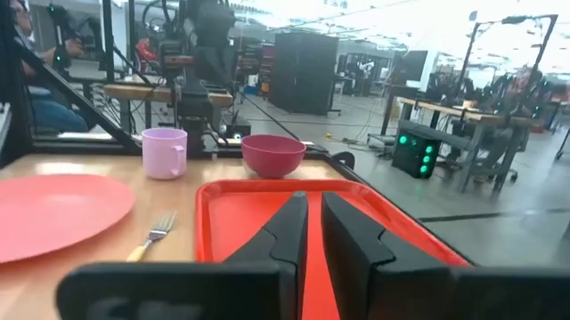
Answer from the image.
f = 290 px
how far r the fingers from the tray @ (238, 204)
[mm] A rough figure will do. 426 millimeters
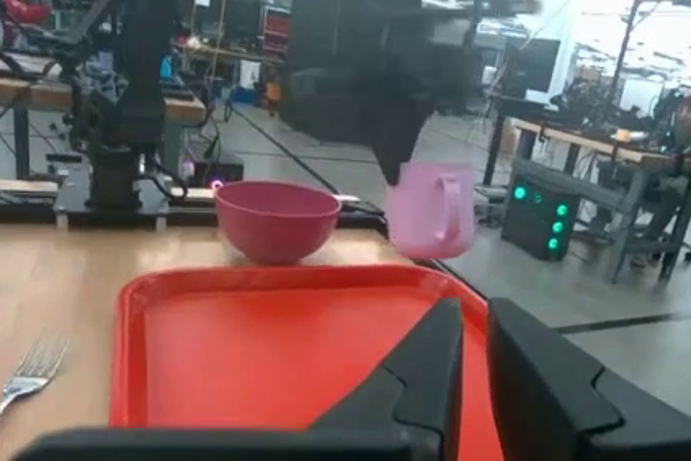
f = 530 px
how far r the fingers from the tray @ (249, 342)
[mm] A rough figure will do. 397 millimeters
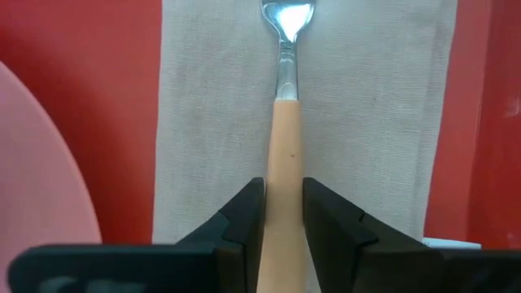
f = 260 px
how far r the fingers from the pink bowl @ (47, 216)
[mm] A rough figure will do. 111 millimeters
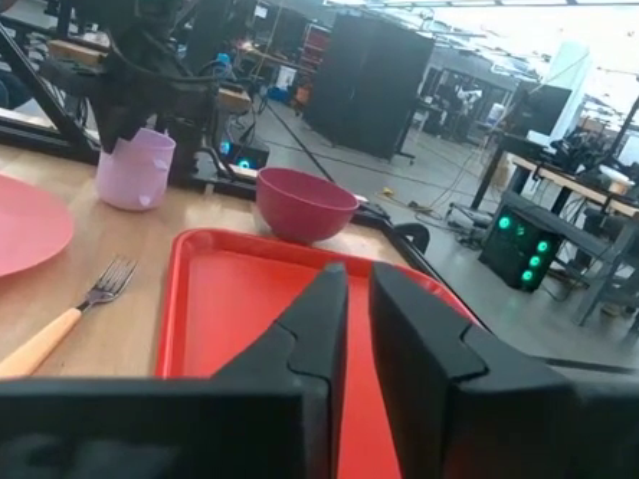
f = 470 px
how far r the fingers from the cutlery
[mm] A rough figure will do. 295 millimeters
